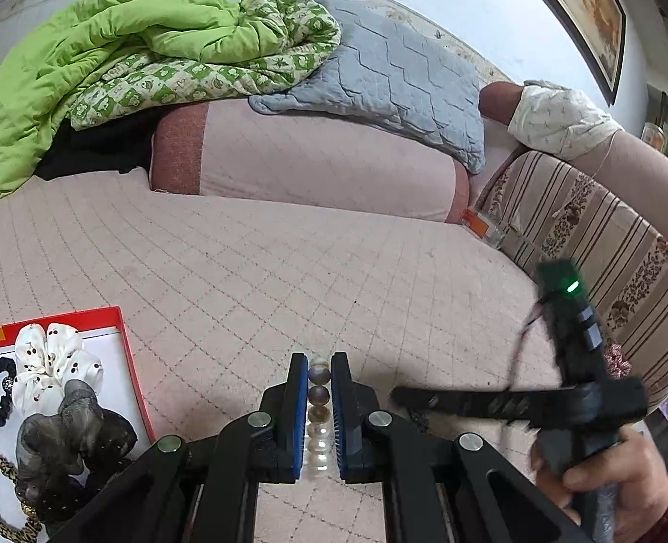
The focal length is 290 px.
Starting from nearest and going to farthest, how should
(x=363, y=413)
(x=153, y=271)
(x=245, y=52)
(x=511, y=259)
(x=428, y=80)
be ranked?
(x=363, y=413), (x=153, y=271), (x=245, y=52), (x=428, y=80), (x=511, y=259)

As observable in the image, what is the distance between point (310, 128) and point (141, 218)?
1.169 ft

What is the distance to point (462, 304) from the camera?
1.406 feet

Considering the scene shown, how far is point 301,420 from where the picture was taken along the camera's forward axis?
3.13 inches

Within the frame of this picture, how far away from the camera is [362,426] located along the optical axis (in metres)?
0.076

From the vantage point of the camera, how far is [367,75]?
1.738 ft

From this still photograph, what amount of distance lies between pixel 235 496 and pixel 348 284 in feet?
1.092

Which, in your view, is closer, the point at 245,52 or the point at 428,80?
the point at 245,52

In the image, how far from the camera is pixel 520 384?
31.3 centimetres

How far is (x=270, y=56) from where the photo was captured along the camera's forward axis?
441 mm

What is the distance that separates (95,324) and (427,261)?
19.57 inches

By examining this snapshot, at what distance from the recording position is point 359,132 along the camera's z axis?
586mm

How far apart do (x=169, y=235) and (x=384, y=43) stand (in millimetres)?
641

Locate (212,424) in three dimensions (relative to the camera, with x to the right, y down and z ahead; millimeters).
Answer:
(-86, 109, 177)

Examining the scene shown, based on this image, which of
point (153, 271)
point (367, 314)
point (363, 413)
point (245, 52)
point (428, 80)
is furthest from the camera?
point (428, 80)

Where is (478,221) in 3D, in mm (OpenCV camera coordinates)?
(408, -143, 749)

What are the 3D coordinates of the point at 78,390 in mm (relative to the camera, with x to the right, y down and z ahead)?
(-128, 58, 96)

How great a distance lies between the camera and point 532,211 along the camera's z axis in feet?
2.124

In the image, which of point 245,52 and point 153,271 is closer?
point 153,271

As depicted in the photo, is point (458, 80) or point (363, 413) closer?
point (363, 413)

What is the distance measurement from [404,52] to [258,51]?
1.234 feet

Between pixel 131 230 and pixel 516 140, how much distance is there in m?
0.967

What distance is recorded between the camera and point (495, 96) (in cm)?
77.5
